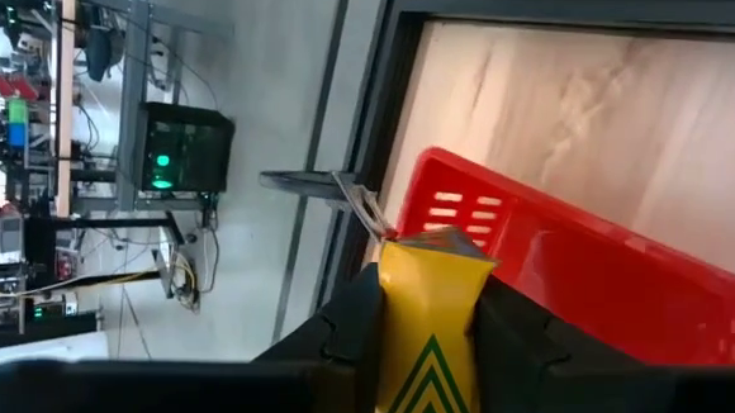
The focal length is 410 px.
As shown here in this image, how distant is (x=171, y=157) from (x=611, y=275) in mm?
2634

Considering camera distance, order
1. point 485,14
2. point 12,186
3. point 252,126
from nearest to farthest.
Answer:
1. point 485,14
2. point 252,126
3. point 12,186

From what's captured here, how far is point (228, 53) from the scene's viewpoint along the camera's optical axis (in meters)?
2.62

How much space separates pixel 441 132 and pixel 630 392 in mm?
193

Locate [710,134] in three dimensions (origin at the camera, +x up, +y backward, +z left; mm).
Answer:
(24, -136, -117)

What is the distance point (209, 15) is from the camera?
9.398 feet

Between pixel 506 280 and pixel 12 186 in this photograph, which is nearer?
pixel 506 280

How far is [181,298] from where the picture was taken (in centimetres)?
309.5

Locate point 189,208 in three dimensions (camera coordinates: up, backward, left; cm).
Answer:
(-1.2, -276.9, 117.6)

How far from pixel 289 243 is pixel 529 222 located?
1918 millimetres

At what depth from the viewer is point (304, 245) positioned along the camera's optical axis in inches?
75.89

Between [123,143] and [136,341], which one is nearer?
[123,143]

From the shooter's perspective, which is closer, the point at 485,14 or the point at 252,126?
the point at 485,14

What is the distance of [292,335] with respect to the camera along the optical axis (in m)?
0.07

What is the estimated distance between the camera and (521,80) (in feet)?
0.62

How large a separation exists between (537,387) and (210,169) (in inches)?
107.24

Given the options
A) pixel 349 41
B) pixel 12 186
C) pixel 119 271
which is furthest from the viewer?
pixel 119 271

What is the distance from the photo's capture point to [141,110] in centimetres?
236.0

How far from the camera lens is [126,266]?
147.11 inches

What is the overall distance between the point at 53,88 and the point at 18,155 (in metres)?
0.49

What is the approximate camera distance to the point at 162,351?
3505 millimetres

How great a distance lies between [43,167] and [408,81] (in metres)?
2.94

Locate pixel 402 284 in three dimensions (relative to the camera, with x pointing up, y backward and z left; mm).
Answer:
(-16, -87, -7)
